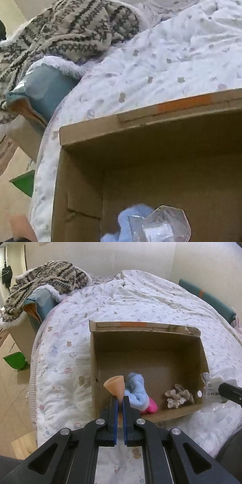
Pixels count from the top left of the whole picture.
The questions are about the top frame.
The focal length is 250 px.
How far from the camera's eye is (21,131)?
93.2cm

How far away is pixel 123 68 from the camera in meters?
0.823

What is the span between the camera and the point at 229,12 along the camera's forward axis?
0.849 m

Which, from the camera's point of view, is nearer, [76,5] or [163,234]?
[163,234]

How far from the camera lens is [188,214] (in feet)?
0.959

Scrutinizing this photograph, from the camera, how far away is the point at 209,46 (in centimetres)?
77.3

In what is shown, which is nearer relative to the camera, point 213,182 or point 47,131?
point 213,182

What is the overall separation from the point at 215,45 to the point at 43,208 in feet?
2.249

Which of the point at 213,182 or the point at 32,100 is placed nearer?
the point at 213,182

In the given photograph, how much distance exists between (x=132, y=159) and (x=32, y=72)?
478 mm

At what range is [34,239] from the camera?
20.0cm

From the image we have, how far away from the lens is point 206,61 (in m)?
0.674

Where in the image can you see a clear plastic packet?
[164,232]

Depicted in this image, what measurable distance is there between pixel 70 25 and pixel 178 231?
0.913 m

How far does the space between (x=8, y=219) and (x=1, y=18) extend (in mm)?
2701

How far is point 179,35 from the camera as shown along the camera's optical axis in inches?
35.88

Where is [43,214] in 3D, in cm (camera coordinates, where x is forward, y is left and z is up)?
(43.5, 15.3, -16.9)

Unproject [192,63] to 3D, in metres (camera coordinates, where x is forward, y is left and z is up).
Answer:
(0.715, -0.205, 0.183)
